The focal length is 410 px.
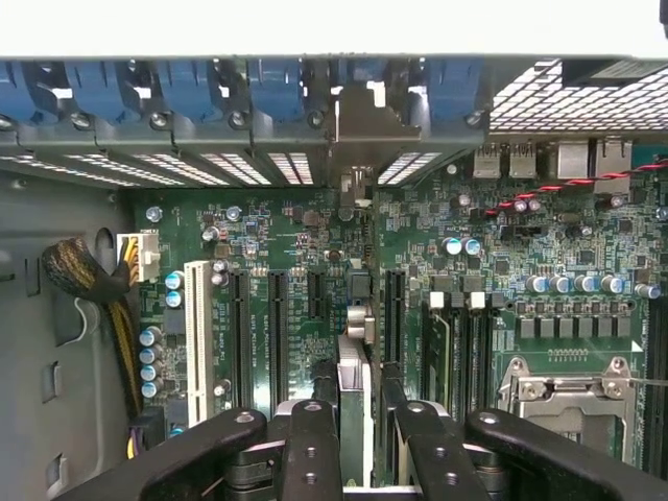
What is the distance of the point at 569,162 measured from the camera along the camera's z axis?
18.8 centimetres

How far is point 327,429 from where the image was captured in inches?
3.77

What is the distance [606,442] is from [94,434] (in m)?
0.264

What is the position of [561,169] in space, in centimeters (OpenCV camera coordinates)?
(10.5, -4.0, 18.8)

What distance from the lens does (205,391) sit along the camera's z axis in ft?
0.676

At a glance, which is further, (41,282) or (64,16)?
(41,282)

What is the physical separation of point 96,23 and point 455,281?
0.628 ft

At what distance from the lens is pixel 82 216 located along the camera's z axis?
0.181 metres

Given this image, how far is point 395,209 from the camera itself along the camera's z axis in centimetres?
21.6

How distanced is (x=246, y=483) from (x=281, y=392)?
0.127 m

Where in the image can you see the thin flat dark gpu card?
(354, 387)

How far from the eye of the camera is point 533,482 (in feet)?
0.294

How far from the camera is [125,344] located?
8.10 inches

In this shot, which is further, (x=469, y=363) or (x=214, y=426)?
(x=469, y=363)

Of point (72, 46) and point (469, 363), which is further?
point (469, 363)

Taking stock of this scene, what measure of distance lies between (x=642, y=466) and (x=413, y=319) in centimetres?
15.3

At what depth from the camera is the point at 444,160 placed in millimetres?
136

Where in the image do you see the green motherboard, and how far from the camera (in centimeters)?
[272, 240], 21.6 centimeters

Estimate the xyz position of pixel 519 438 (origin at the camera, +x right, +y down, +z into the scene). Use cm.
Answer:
(4.2, 4.2, 9.2)
